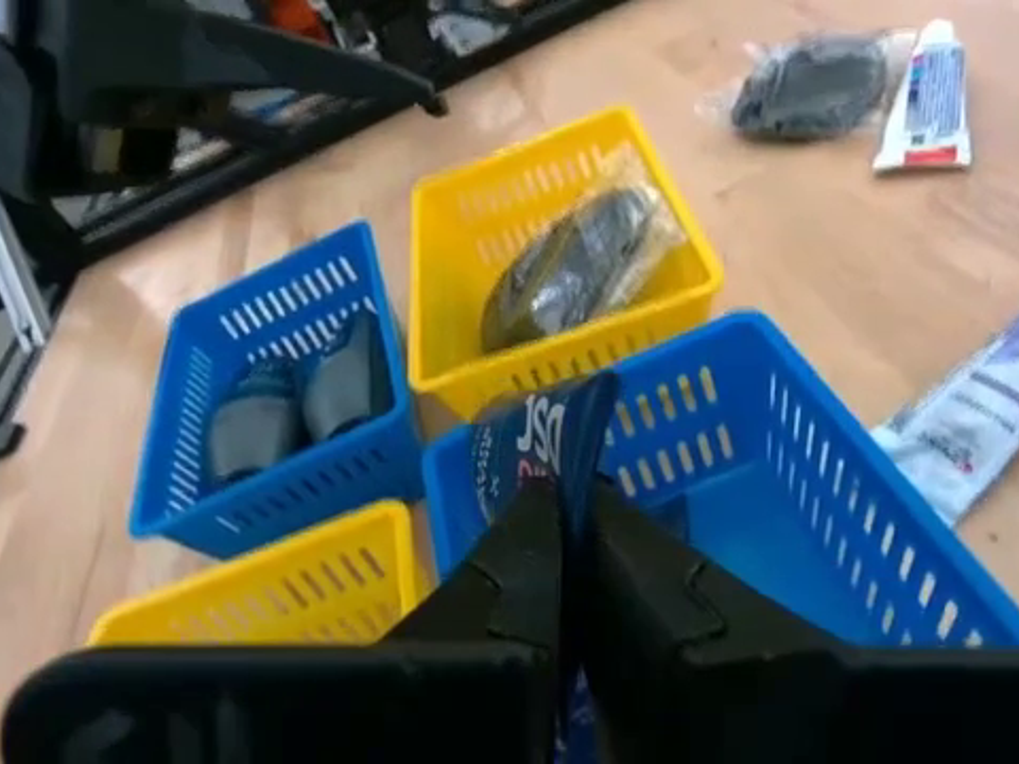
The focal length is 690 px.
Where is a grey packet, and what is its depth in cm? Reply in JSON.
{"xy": [576, 259], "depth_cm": 28.4}
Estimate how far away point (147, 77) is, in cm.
15.4
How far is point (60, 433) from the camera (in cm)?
43.3
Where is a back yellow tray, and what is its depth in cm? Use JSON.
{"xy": [678, 242], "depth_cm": 23.8}
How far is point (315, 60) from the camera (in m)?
0.153
